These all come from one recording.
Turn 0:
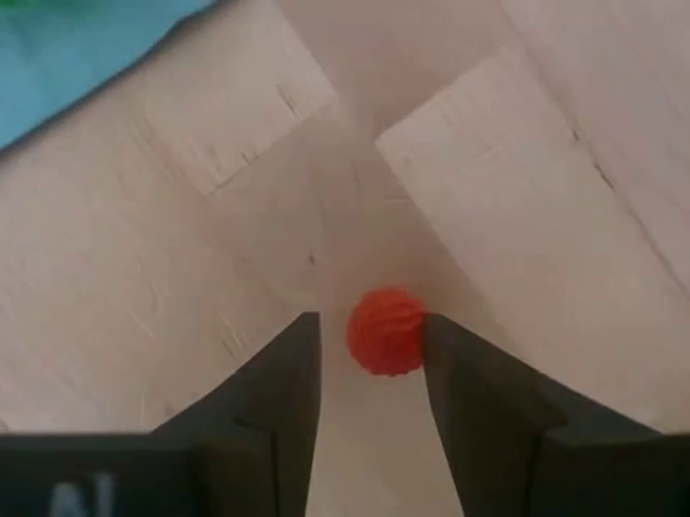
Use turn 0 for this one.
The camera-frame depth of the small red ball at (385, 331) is 0.11 metres.
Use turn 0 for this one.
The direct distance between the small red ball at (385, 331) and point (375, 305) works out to 0.01 metres.
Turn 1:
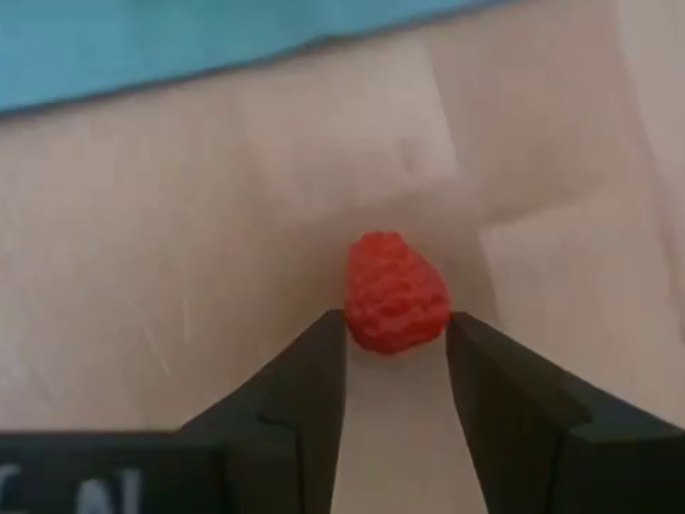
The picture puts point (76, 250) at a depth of 0.11 metres.
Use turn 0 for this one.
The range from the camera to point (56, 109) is 0.13 metres.
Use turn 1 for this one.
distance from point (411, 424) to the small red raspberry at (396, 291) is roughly 0.04 metres
